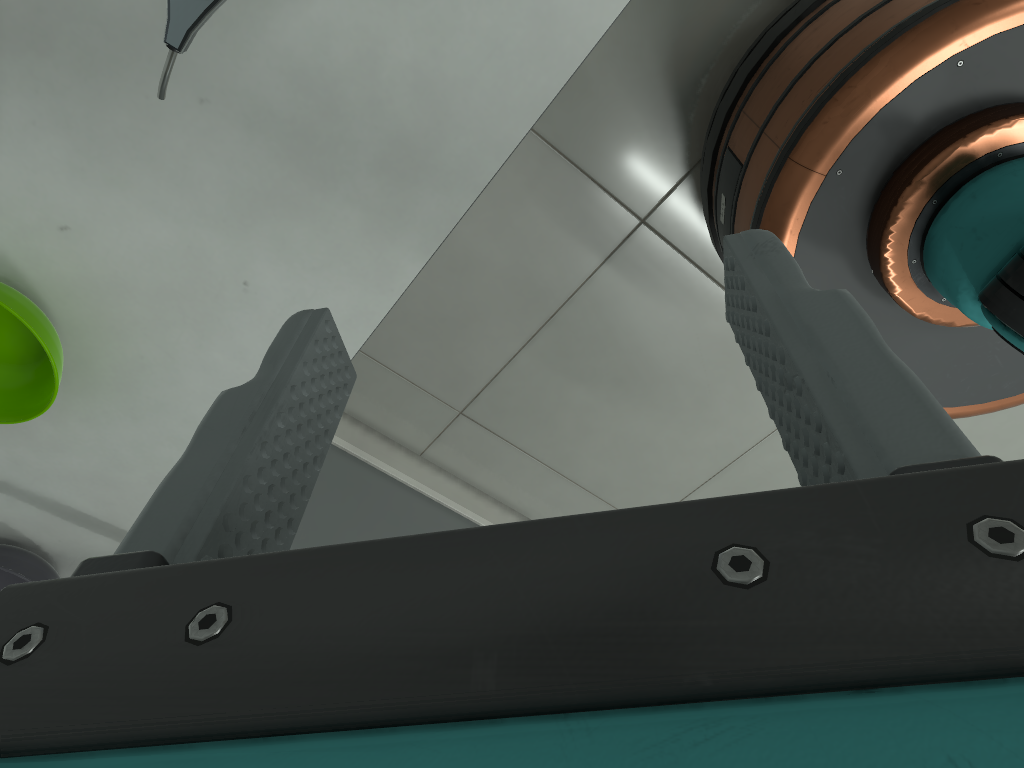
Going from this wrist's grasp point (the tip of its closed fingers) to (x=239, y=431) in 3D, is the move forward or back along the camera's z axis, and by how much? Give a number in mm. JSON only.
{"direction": "back", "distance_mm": 36}

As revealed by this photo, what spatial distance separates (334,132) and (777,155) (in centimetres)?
59.2

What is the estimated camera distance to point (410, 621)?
0.199 ft

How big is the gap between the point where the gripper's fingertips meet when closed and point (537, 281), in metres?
1.234

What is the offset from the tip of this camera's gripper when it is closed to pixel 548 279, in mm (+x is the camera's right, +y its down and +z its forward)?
(71, -196, 1214)

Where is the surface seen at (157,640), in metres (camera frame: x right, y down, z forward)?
(-0.034, 0.025, 0.065)

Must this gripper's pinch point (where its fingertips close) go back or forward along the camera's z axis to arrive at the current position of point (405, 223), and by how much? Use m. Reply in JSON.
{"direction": "forward", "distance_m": 0.362}

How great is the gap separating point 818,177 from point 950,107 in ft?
0.480

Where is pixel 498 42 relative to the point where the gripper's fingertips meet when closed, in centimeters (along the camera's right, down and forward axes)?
(-1.2, -20.7, 28.7)

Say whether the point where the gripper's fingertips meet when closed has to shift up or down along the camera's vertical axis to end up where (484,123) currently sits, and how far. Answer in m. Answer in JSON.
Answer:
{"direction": "up", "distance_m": 0.165}

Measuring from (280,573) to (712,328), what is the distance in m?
1.431

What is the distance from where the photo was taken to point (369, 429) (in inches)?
62.96

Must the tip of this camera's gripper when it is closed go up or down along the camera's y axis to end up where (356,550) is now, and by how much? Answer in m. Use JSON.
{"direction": "down", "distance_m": 0.034}

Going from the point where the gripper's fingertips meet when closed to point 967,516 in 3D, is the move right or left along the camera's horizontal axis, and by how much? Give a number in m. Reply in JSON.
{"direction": "right", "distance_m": 0.036}

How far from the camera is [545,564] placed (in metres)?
0.063

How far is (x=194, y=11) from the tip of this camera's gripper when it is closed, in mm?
234

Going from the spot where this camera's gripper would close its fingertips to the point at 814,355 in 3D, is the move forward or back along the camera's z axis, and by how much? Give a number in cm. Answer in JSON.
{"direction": "back", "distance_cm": 5.1}

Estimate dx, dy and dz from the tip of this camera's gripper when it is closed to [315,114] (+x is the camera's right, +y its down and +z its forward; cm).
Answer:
(-14.0, -17.2, 31.7)

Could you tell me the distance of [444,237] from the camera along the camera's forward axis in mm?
519

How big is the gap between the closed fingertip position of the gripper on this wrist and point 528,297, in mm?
1251
